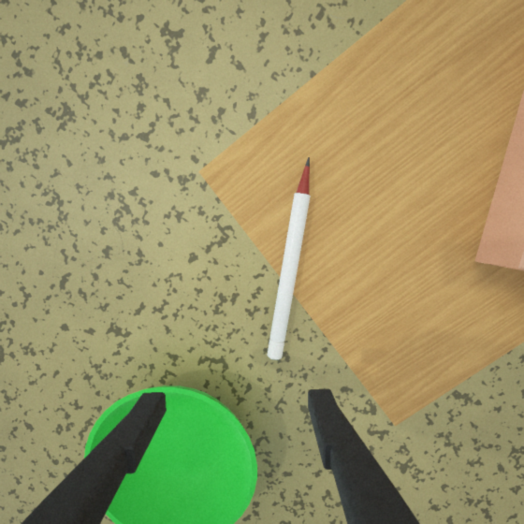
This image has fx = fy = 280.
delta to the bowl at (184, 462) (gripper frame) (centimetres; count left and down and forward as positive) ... [4.1, 8.6, 6.0]
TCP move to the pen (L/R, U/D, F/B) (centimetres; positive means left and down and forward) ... [-2.8, -5.0, 5.3]
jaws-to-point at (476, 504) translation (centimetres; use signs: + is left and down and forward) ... [-15.8, 11.6, 5.7]
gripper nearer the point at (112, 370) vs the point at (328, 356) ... point at (328, 356)
